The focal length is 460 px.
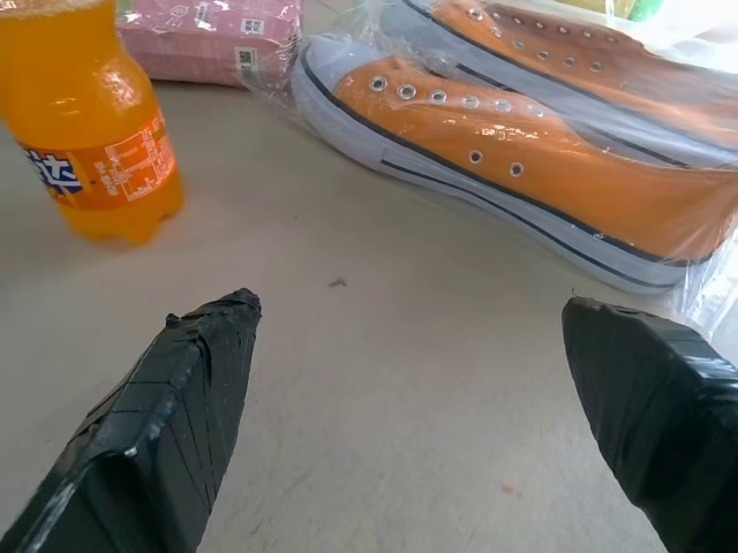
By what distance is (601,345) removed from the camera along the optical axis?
8.5 cm

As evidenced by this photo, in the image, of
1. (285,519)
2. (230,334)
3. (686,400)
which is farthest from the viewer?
(285,519)

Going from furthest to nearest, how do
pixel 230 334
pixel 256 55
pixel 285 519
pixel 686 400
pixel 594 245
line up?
pixel 256 55
pixel 594 245
pixel 285 519
pixel 230 334
pixel 686 400

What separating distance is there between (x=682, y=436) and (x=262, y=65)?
306 millimetres

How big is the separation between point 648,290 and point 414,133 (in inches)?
5.65

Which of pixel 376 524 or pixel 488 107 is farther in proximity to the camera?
pixel 488 107

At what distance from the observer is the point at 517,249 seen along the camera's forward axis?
0.243 meters

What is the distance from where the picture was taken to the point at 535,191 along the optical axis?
0.746 feet

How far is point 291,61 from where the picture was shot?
0.297 metres

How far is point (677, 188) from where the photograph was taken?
0.205m

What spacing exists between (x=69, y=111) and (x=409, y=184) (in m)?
0.173

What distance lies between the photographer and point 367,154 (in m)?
0.267

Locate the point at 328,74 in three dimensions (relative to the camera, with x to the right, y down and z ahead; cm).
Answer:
(-2.1, -12.2, 27.3)

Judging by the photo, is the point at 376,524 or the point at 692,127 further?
the point at 692,127

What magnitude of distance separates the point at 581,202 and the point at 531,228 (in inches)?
1.13

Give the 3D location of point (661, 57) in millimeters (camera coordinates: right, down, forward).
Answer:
(186, -137, 280)

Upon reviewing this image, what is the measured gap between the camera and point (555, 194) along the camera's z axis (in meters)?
0.223

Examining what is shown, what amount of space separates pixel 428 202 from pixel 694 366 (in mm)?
206

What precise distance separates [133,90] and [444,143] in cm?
14.8

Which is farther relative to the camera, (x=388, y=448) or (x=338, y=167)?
(x=338, y=167)

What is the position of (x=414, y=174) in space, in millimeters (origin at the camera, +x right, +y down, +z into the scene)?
(29, -58, 258)

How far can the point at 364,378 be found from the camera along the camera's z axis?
7.34 inches

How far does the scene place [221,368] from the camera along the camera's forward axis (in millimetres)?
79
